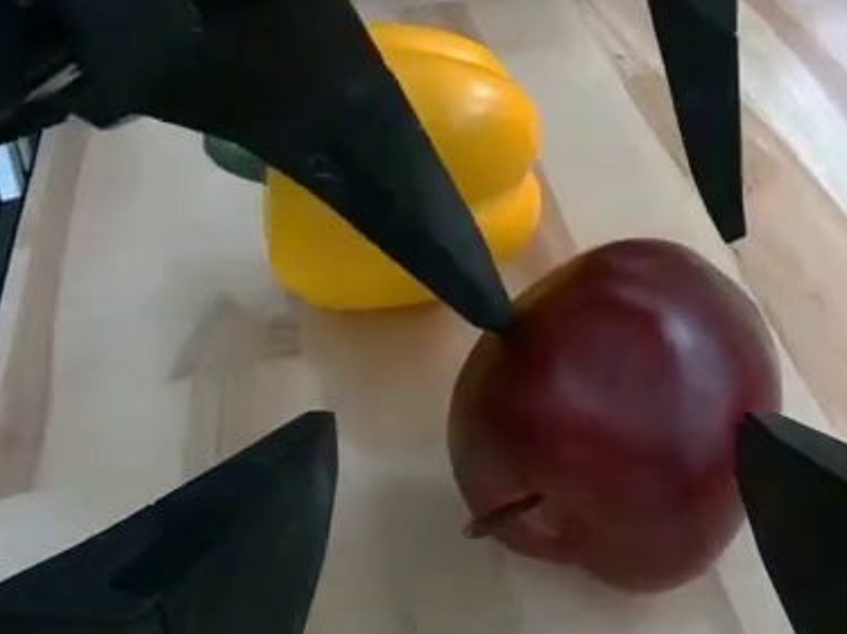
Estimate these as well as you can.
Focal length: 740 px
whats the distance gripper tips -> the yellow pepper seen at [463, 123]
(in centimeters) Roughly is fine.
10 cm
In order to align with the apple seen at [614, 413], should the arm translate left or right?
right
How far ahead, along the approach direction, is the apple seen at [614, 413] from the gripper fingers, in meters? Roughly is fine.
0.02 m
